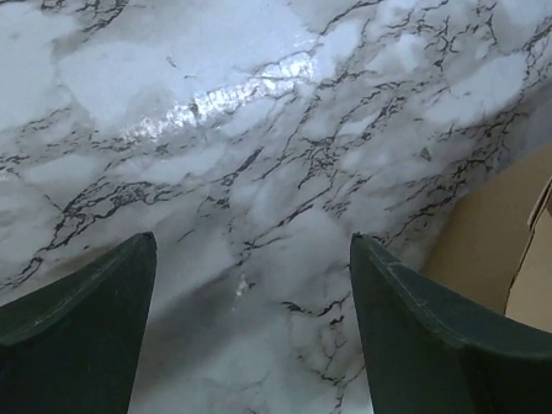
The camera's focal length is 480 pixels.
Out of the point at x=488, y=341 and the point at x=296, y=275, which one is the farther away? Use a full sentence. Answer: Ranking the point at x=488, y=341 and the point at x=296, y=275 by depth, the farther comes out as the point at x=296, y=275.
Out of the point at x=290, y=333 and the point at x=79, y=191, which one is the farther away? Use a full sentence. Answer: Ranking the point at x=290, y=333 and the point at x=79, y=191 by depth, the farther comes out as the point at x=290, y=333.
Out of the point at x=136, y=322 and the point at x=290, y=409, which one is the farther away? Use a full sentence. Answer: Ranking the point at x=136, y=322 and the point at x=290, y=409 by depth, the farther comes out as the point at x=290, y=409.
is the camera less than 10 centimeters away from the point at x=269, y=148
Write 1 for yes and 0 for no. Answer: 0
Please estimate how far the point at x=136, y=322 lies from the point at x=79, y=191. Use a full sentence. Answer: Taking depth into account, the point at x=136, y=322 and the point at x=79, y=191 are 5.1 centimeters apart.
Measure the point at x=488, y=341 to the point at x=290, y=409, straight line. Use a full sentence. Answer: Between the point at x=488, y=341 and the point at x=290, y=409, the distance is 13.4 centimeters.
